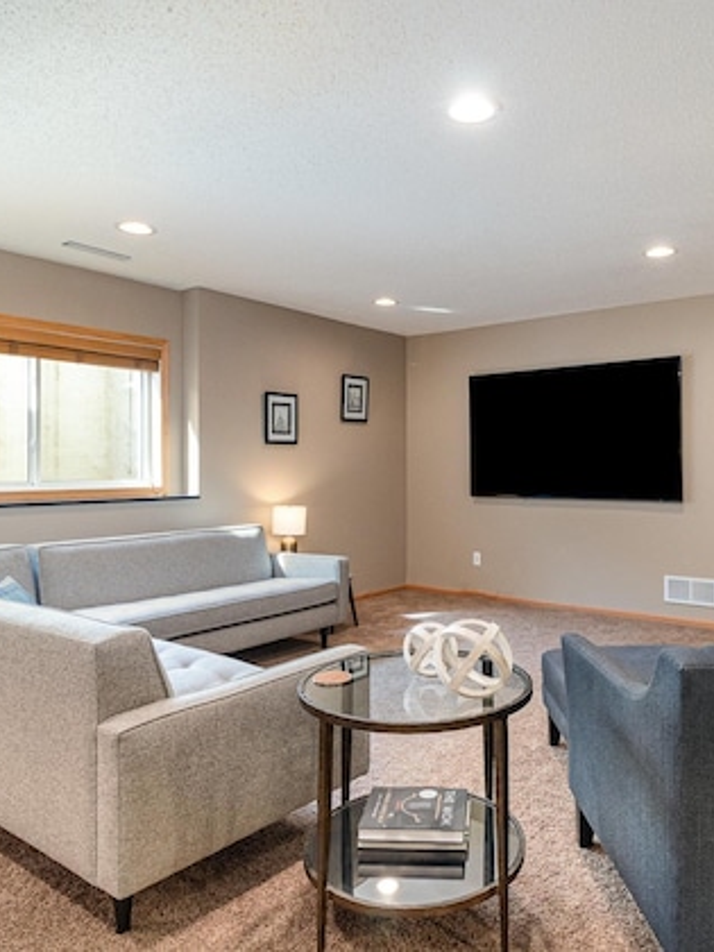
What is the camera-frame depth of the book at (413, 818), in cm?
185.5
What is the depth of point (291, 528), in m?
4.93
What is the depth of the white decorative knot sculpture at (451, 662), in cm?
181.1
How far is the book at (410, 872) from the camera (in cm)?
171.2
